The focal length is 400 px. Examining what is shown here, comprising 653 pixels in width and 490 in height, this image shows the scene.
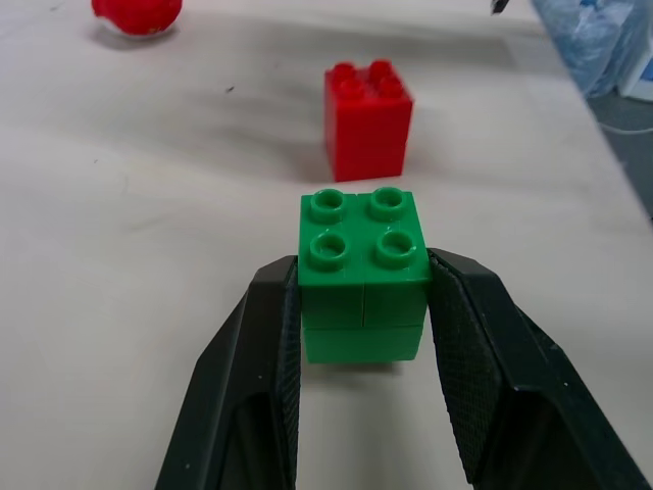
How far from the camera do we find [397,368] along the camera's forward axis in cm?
10.8

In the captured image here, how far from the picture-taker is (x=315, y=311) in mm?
100

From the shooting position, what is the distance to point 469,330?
0.226 ft

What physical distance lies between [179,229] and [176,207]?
0.48 inches

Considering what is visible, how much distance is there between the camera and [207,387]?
0.06m

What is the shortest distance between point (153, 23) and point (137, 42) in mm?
16

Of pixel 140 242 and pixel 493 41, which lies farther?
pixel 493 41

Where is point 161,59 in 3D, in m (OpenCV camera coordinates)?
(-0.099, -0.111, 0.241)

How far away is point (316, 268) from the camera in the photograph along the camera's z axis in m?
0.10

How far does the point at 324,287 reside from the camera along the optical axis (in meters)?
0.09

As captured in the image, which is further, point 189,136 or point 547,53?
point 547,53

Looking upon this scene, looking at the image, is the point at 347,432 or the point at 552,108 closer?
the point at 347,432

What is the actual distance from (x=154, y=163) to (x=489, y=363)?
6.25 inches

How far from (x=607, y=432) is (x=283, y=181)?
138 mm

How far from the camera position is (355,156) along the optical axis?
0.538ft

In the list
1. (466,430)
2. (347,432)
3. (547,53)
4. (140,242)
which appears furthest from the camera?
(547,53)

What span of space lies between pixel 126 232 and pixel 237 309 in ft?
0.30

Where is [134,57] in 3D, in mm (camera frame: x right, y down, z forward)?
(-116, -113, 241)

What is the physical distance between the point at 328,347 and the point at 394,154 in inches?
3.53

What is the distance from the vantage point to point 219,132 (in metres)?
0.19

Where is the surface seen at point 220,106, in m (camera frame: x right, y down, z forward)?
(-0.053, -0.070, 0.204)

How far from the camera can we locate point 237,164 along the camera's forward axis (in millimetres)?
175

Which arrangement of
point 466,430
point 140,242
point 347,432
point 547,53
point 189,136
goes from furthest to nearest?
1. point 547,53
2. point 189,136
3. point 140,242
4. point 347,432
5. point 466,430
